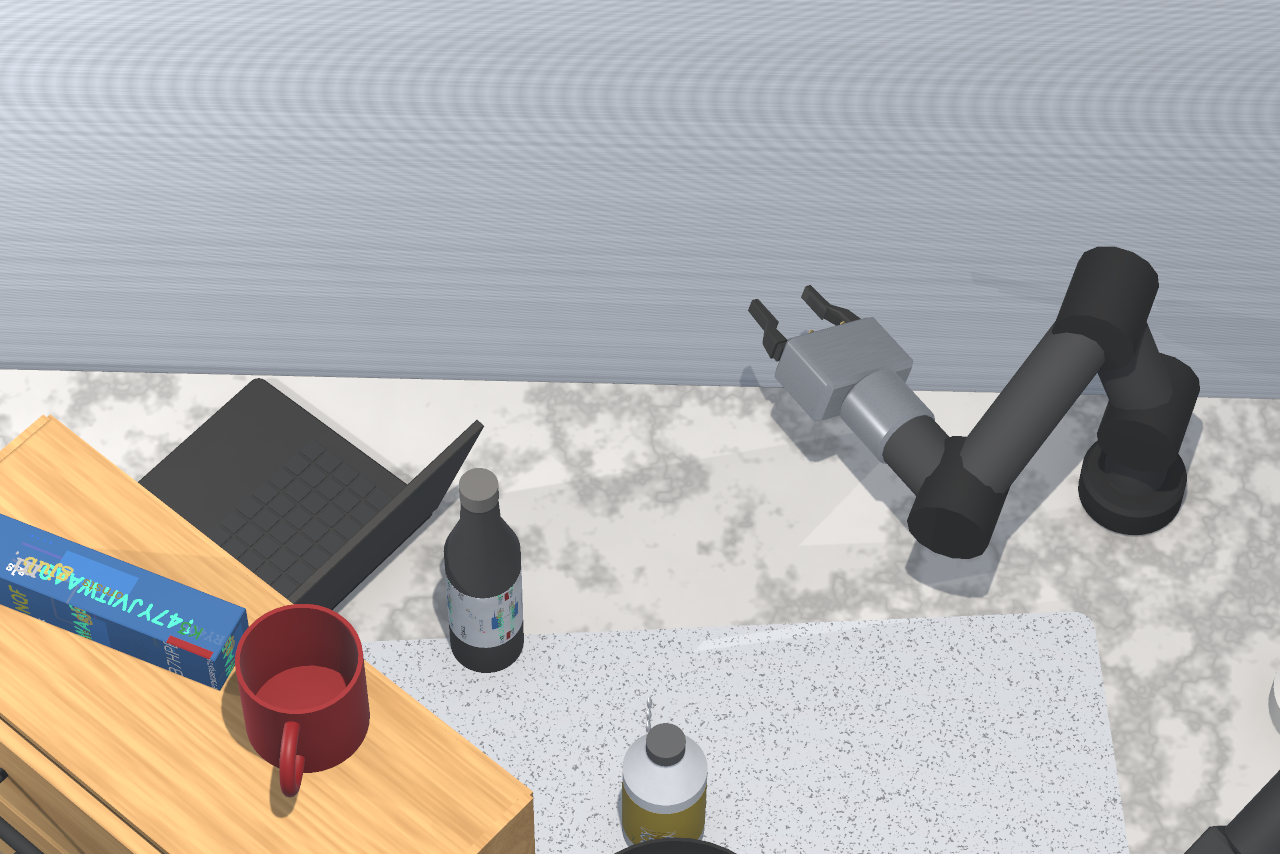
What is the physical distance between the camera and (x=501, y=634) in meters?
2.706

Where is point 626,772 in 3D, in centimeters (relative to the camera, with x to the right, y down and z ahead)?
(-1.0, 26.3, 258.6)

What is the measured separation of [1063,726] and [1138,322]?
336 mm

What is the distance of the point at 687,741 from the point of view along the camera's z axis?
2.590 meters

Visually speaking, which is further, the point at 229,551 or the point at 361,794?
the point at 229,551

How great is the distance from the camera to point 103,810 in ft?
7.160

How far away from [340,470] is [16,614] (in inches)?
24.35

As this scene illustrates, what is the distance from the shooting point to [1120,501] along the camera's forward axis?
2808 millimetres

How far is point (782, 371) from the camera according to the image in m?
2.755

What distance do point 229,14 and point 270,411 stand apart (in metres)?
0.377

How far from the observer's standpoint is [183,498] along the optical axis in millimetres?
2829

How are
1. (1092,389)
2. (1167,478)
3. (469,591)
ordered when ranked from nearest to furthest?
(469,591) → (1167,478) → (1092,389)

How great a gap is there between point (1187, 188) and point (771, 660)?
0.523m

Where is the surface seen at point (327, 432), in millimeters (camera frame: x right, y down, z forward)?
(-264, 5, 2868)

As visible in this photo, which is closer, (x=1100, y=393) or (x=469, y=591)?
(x=469, y=591)

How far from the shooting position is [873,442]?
8.900 feet

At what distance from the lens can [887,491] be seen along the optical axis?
2.854 metres

